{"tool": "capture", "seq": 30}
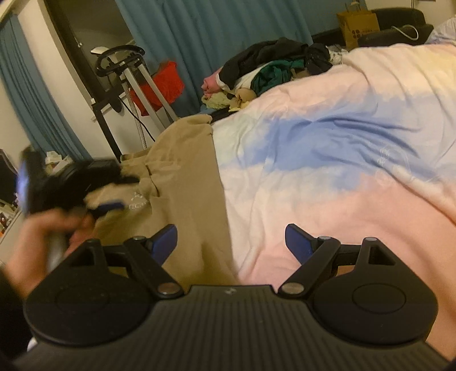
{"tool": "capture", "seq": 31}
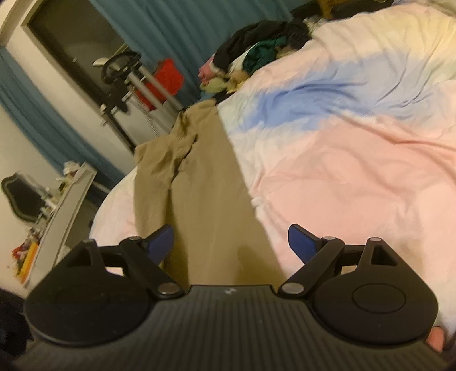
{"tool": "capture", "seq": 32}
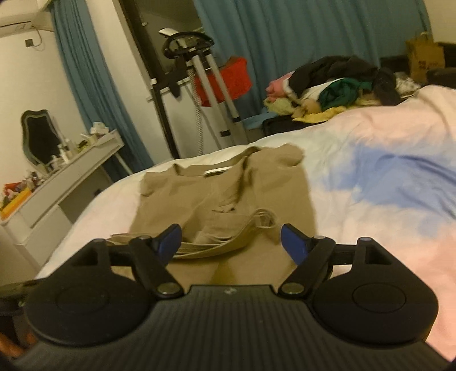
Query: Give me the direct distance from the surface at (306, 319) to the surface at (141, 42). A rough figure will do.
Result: 184 cm
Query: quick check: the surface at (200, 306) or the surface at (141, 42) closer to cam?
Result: the surface at (200, 306)
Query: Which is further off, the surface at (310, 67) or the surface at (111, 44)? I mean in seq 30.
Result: the surface at (111, 44)
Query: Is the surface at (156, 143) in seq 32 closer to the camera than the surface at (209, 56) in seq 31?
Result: no
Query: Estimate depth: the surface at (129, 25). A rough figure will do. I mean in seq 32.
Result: 123 cm
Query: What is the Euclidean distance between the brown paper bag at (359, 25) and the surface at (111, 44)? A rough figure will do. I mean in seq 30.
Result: 177 cm
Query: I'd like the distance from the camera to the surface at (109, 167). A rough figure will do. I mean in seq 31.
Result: 185 cm
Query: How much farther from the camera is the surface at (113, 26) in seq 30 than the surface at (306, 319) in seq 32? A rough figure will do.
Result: 109 cm
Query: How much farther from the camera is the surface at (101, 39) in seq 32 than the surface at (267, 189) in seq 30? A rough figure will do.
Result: 101 cm
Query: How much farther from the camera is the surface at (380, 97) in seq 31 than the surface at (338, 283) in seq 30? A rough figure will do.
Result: 20 cm
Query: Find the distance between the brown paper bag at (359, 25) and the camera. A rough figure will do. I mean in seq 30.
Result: 88 cm
